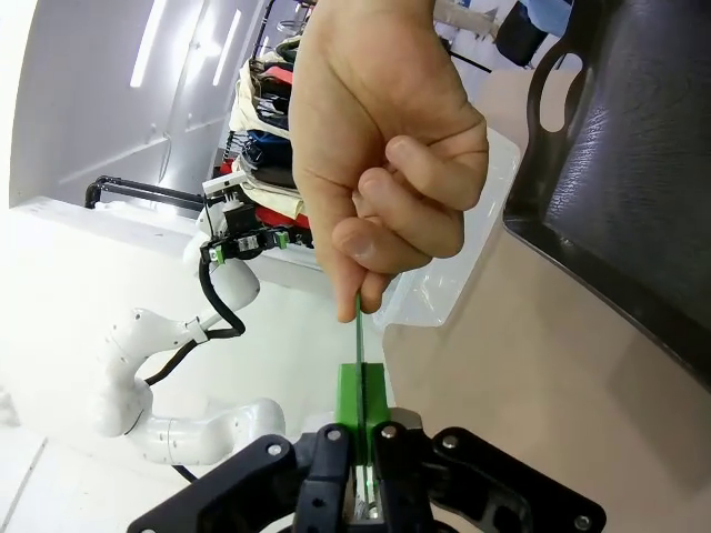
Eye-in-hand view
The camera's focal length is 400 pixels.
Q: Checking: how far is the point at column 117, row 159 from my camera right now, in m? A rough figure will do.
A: 2.67
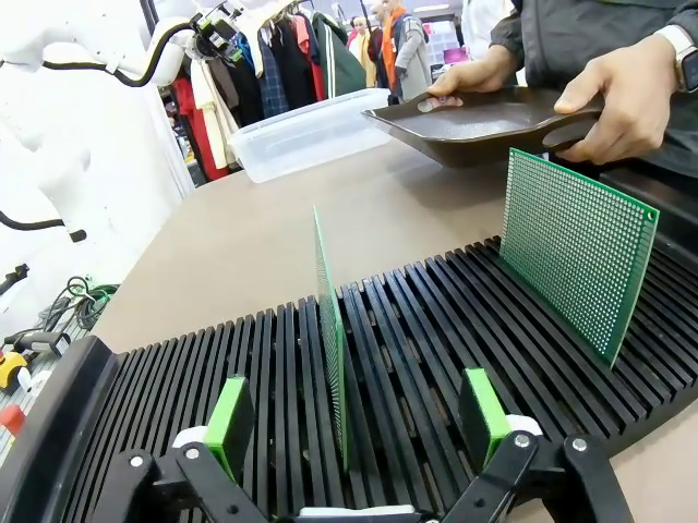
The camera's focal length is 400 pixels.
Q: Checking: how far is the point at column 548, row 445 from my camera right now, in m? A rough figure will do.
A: 0.10
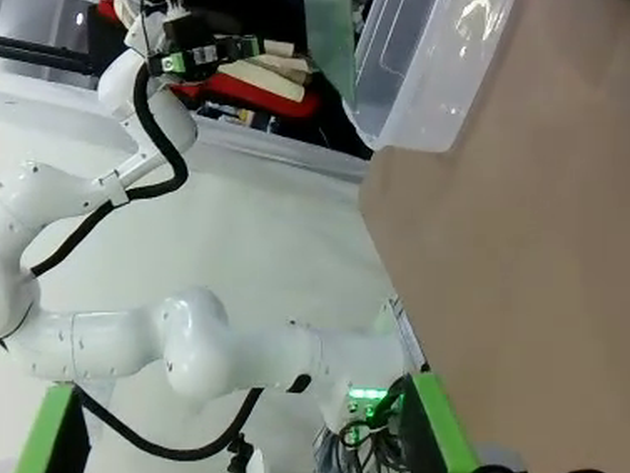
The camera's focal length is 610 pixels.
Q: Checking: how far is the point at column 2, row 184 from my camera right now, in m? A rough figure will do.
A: 0.82
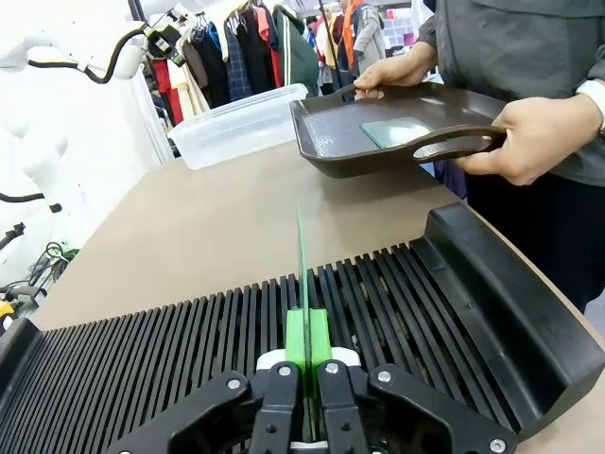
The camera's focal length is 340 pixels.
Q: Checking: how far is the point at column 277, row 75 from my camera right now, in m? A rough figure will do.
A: 1.71
